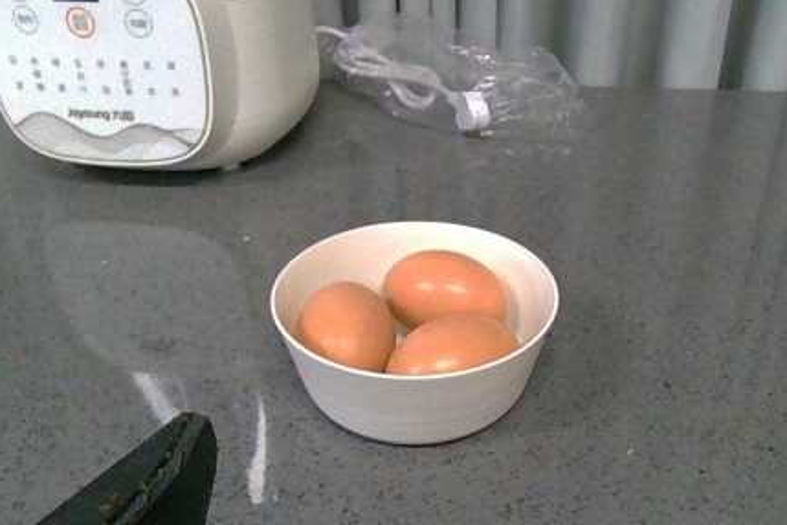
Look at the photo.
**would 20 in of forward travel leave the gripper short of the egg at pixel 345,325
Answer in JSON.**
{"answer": false}

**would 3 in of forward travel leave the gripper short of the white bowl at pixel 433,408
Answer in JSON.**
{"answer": true}

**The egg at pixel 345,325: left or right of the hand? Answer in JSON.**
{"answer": "left"}

